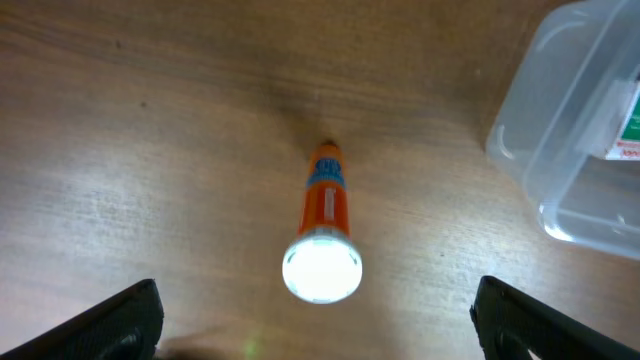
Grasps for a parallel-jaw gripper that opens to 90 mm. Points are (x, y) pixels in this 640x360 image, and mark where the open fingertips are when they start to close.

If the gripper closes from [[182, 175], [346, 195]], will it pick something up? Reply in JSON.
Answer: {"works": false, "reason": "slips"}

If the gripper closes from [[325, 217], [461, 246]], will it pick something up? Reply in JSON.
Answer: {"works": false, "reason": "finger_hits_object"}

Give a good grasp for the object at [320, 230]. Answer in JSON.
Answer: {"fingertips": [[271, 232], [379, 239]]}

